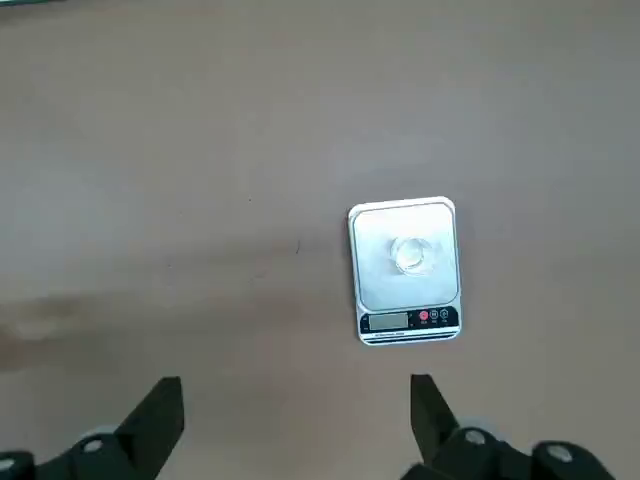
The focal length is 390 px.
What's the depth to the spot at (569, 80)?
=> 20.7 inches from the camera.
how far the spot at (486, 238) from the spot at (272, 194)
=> roughly 12.3 inches
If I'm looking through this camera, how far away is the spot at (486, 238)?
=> That's 21.7 inches.
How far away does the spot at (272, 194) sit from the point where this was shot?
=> Somewhere near 21.9 inches.
